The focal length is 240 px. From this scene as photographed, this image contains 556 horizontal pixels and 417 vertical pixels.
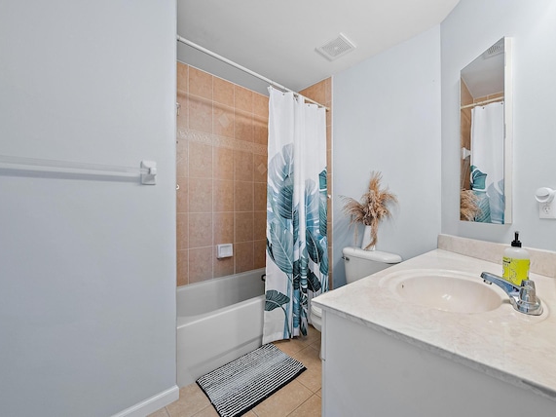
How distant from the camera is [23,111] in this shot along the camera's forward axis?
3.00ft

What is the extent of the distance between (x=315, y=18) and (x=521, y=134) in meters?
1.31

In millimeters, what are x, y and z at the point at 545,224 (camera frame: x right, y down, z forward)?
(1143, 68, 1002)

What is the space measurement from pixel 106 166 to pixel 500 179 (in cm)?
184

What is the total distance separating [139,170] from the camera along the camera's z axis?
1.14 meters

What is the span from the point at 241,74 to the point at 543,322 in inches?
91.2

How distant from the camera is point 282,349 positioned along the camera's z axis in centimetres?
174

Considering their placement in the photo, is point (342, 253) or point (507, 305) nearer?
point (507, 305)

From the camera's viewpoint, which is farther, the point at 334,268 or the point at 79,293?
the point at 334,268

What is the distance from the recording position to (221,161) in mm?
2227

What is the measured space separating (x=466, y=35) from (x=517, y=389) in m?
1.74

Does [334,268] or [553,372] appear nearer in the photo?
[553,372]

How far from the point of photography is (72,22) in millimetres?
995

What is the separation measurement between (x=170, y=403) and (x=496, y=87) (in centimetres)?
231

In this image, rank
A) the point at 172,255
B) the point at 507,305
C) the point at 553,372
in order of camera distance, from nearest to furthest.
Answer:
1. the point at 553,372
2. the point at 507,305
3. the point at 172,255

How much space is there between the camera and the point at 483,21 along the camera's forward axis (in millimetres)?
1251

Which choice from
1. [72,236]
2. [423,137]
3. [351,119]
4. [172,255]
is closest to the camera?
[72,236]

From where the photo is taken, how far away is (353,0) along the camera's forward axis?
1386 mm

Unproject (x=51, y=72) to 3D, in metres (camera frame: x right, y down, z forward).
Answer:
(-0.89, -0.53, 0.96)

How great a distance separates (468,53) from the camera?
1346 millimetres

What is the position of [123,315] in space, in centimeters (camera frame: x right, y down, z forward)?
(-72, 49, 113)

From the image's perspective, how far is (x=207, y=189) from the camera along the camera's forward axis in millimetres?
2155

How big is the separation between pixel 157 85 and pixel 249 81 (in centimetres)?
121
